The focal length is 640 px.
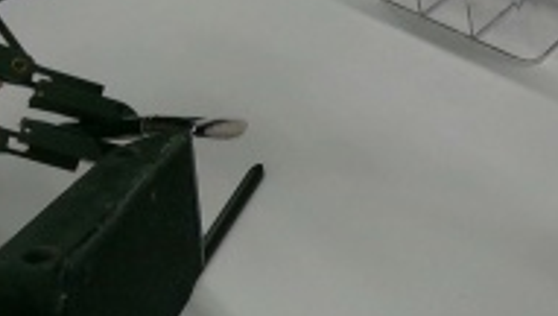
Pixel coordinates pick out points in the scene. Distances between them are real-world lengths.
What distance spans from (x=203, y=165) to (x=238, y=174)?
0.024 meters

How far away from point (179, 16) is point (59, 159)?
0.238 m

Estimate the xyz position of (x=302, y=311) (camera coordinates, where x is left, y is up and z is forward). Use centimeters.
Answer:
(-1.1, -6.4, 27.2)

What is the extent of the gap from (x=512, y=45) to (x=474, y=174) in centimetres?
8.2

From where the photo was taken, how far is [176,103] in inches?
15.54

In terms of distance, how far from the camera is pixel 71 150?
0.241 meters

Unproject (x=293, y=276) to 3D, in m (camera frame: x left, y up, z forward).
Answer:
(-0.008, -0.052, 0.285)

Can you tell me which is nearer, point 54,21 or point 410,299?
point 410,299

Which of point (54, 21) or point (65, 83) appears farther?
point (54, 21)

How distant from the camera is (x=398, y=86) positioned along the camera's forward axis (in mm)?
343

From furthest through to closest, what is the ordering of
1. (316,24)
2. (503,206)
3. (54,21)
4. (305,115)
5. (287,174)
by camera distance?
1. (54,21)
2. (316,24)
3. (305,115)
4. (287,174)
5. (503,206)

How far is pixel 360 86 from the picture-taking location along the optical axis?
353 mm

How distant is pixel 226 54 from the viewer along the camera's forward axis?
0.413 metres

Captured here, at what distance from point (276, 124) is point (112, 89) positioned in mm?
127

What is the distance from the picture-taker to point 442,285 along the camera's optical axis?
0.843ft

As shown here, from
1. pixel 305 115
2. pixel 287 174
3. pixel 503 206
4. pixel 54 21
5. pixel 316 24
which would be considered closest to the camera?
pixel 503 206

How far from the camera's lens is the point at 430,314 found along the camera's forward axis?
251 millimetres

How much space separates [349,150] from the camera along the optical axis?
0.324m

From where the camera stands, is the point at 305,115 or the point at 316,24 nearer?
the point at 305,115

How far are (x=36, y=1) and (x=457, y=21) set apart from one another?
0.354 meters

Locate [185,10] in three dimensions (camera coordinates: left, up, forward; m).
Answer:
(0.064, 0.105, 0.465)

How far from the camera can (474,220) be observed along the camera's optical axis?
271mm

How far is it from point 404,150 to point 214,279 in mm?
108
